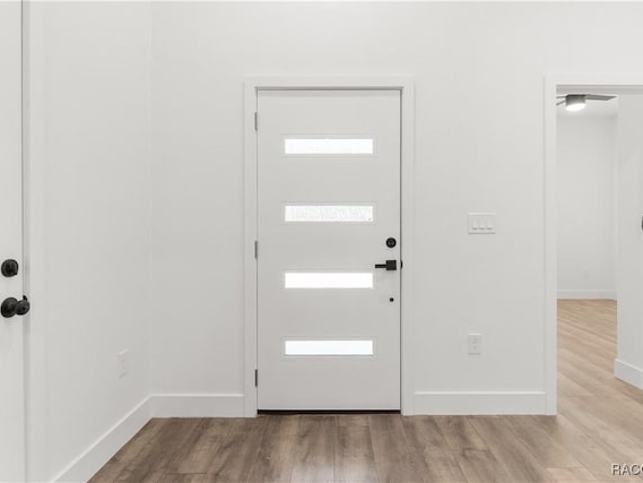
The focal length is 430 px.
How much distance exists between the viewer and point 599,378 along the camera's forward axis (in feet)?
11.3

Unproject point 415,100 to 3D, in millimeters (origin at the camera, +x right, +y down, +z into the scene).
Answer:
(623, -936, 2829)

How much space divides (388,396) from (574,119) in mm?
6850

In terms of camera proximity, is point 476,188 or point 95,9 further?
point 476,188

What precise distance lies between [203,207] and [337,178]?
902mm

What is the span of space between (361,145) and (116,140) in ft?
4.83

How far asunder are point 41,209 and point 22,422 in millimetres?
843

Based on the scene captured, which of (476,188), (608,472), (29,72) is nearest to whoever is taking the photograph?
(29,72)

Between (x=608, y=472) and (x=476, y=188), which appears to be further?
(x=476, y=188)

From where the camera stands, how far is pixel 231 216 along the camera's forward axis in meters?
2.85

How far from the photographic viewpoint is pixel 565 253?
7372 millimetres

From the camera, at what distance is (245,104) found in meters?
2.83

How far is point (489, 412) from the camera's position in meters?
2.79

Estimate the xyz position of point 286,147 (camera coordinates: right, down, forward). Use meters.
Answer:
(-0.23, -0.62, 2.87)

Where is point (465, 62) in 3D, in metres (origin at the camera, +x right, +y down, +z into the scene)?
(0.95, -1.19, 2.83)

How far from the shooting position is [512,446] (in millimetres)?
2362

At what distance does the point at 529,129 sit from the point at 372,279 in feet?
4.74

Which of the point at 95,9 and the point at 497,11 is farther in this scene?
the point at 497,11

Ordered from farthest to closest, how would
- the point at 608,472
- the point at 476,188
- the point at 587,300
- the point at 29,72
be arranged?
1. the point at 587,300
2. the point at 476,188
3. the point at 608,472
4. the point at 29,72

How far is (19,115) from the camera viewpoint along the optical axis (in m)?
1.72

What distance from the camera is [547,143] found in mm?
2789

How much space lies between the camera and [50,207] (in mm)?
1867

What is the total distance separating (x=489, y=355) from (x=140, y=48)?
9.84 ft
